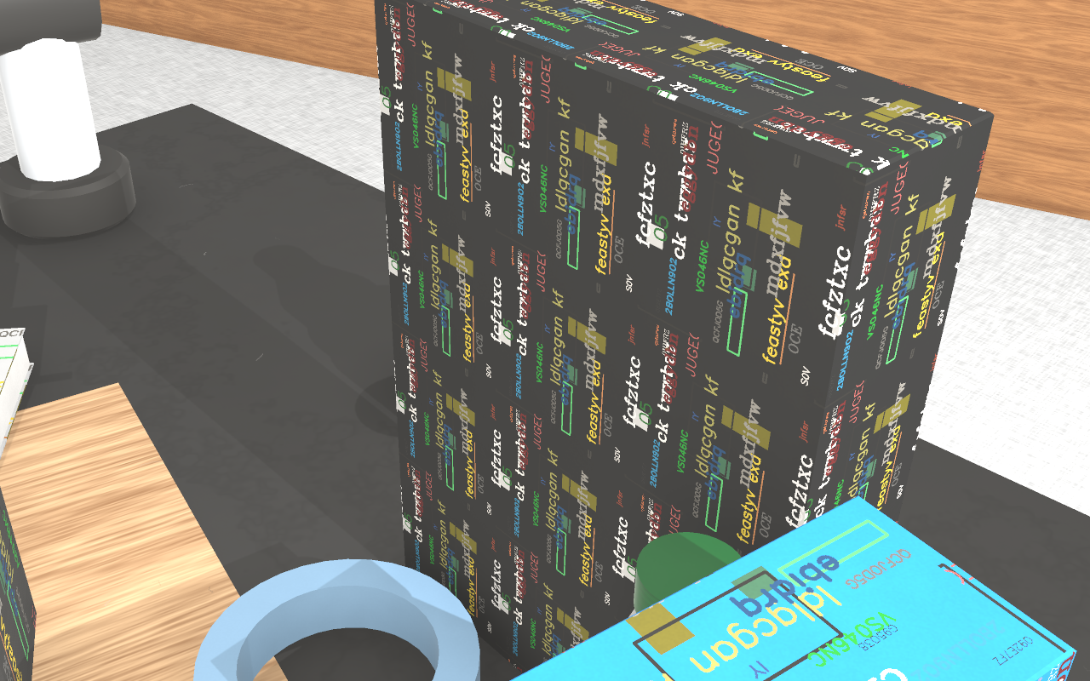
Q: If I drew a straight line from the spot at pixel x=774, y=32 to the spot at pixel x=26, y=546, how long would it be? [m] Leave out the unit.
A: 2.20
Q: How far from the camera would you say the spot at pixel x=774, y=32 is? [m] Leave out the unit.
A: 2.49
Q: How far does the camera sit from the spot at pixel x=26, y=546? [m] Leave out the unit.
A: 0.54
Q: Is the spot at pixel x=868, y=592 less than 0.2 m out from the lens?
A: no
